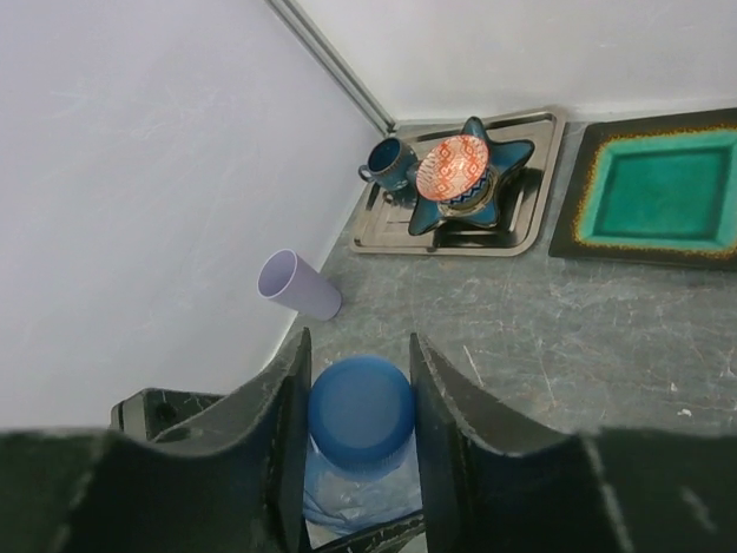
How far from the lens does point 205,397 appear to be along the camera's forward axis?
18.9cm

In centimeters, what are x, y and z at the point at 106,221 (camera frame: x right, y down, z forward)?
(-38.4, -8.1, 67.2)

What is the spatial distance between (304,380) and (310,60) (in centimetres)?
84.1

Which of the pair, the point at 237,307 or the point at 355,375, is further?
the point at 237,307

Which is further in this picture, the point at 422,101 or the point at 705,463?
the point at 422,101

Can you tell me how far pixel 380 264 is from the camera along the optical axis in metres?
0.781

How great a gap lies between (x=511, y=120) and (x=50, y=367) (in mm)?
796

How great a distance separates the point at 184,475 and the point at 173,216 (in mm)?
759

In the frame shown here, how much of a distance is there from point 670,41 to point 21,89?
78.8 centimetres

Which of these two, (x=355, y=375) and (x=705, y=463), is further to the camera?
(x=355, y=375)

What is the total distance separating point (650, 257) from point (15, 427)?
2.812ft

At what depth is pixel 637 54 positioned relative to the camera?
1.846 ft

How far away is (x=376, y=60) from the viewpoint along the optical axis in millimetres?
820

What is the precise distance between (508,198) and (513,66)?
0.196 m

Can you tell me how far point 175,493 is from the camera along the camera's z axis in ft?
0.156

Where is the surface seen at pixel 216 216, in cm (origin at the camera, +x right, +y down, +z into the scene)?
(-25.9, -10.2, 78.5)

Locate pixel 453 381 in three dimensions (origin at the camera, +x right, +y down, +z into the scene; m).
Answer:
(0.019, 0.023, 0.102)

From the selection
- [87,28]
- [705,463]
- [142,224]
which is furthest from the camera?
[142,224]

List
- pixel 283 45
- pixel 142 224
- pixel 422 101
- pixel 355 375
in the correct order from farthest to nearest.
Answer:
pixel 422 101 > pixel 283 45 > pixel 142 224 > pixel 355 375

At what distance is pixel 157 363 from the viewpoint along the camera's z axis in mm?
767

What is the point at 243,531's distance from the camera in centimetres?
6.5

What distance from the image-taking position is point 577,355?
524 mm

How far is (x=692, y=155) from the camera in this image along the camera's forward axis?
534mm
